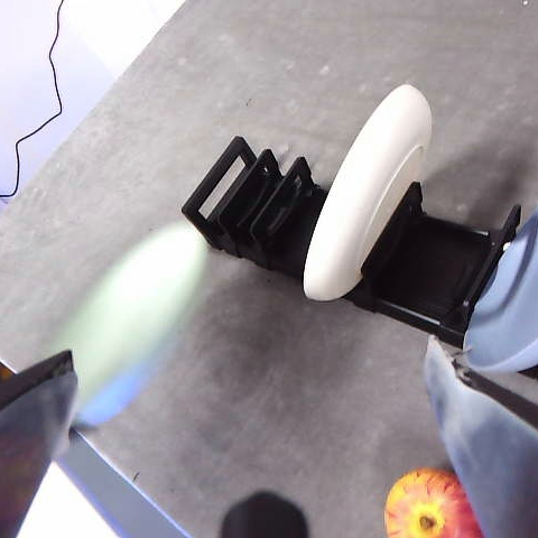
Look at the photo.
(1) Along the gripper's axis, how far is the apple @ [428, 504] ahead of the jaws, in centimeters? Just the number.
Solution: 14.7
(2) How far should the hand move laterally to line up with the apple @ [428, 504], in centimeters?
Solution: right: 11.7
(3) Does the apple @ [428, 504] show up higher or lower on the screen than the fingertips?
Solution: lower
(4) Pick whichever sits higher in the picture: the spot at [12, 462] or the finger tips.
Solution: the finger tips
